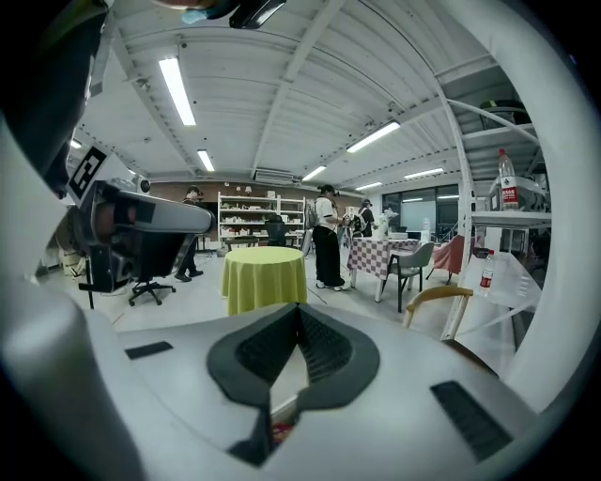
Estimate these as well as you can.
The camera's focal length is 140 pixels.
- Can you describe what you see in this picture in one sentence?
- Past my gripper's dark jaws is a large, bright room with a round table under a yellow-green cloth, a table with a checkered cloth, chairs, shelving, and a few people standing in the background.
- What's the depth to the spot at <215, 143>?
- about 2.71 m
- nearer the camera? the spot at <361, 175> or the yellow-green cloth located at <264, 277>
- the yellow-green cloth located at <264, 277>
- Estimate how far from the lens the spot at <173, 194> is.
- about 3.87 m
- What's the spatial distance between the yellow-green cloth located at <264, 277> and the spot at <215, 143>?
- about 3.59 m
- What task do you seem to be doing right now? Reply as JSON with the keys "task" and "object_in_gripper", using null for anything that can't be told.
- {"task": null, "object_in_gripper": null}
